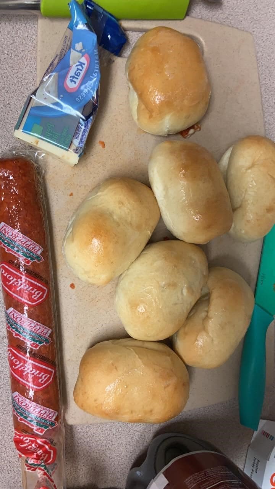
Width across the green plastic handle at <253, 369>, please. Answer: 2.4 centimetres
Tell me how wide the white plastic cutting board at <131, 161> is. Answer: 21.1 centimetres
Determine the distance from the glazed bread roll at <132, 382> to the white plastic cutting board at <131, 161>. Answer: 20.2 centimetres
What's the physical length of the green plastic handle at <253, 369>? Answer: 11.7 centimetres
